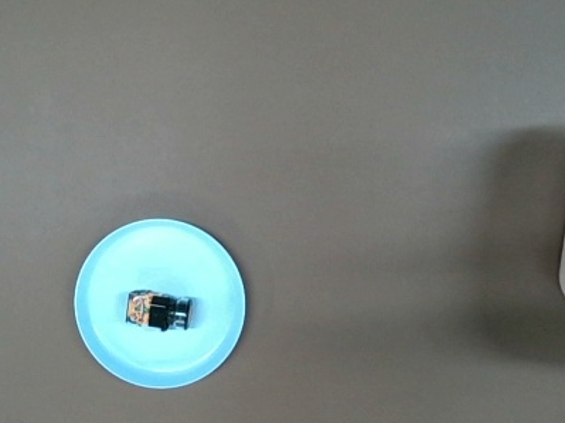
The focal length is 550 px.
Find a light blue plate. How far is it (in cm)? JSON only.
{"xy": [109, 345], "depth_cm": 61.7}
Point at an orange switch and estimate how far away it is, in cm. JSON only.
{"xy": [157, 310], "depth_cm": 58.0}
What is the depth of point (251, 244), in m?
0.60
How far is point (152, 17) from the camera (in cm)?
58.9
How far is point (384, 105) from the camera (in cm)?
58.7
